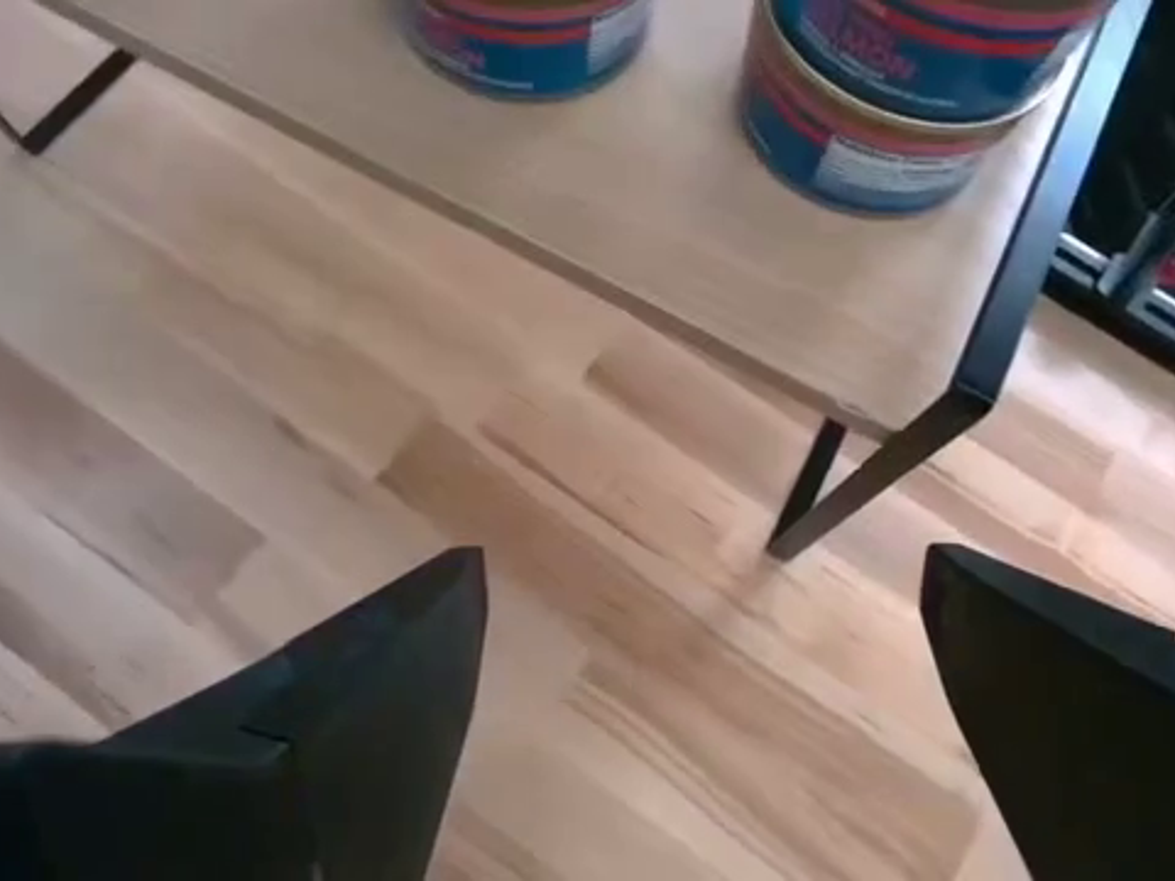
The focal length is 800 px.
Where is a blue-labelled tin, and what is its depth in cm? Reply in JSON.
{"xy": [875, 160], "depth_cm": 21.3}
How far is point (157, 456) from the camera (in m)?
0.334
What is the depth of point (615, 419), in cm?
36.4
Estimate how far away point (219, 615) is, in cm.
31.5
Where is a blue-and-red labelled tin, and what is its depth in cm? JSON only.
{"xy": [520, 47], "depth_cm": 21.9}
